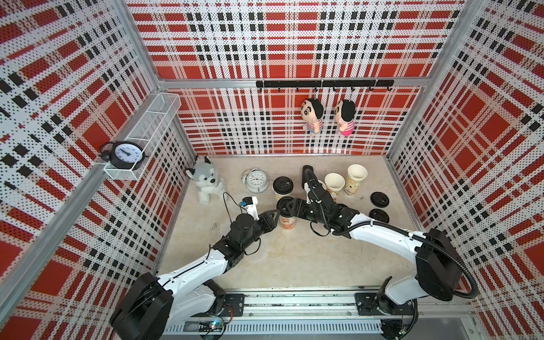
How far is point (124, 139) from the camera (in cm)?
69.7
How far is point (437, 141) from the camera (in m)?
0.907
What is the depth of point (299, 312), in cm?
73.9
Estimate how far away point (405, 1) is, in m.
0.715
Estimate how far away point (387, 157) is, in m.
1.263
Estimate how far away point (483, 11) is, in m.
0.697
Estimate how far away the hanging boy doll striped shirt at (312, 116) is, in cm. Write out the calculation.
Physical size ≈ 16.7 cm
Opposite edges: (312, 98), (312, 135)
Size in the image = 135 - 98 = 37 px
Focal length ≈ 210 px
Depth = focal length × physical size / size in the image = 210 × 16.7 / 37 = 94.8 cm
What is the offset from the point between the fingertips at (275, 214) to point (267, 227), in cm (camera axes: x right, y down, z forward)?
-2.2, 3.0, -10.3
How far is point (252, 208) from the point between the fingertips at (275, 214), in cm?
12.3
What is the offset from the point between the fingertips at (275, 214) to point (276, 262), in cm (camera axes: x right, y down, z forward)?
0.5, 20.4, 2.9
